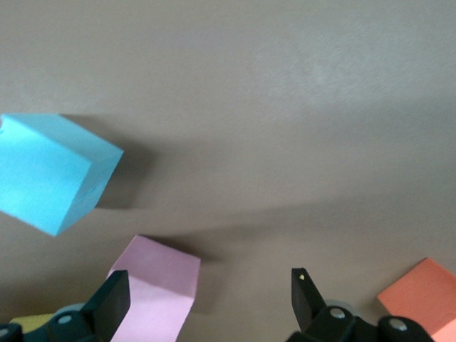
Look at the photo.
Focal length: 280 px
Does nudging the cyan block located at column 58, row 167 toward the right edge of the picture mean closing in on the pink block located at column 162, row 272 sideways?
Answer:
yes
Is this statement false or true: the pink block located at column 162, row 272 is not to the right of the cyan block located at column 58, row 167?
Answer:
false
